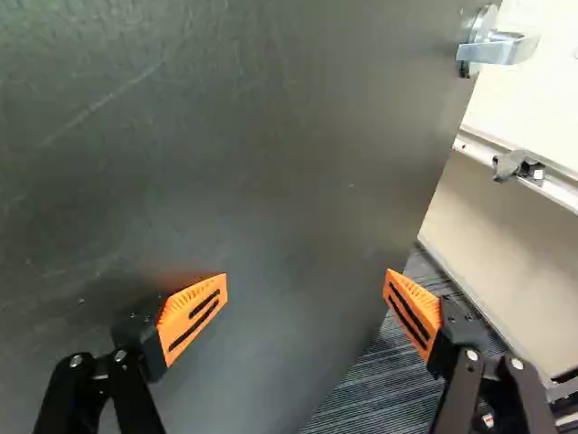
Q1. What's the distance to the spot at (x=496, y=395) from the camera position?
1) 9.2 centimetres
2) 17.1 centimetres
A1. 1

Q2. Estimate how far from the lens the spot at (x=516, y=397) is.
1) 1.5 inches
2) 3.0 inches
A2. 2

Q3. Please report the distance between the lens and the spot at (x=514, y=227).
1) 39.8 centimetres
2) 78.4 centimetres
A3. 2

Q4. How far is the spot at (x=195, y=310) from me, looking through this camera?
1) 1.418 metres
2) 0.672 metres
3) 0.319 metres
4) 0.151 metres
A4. 4

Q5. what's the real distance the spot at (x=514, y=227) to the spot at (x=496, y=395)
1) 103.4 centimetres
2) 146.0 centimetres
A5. 1

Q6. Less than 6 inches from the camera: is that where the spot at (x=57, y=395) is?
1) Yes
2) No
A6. 1

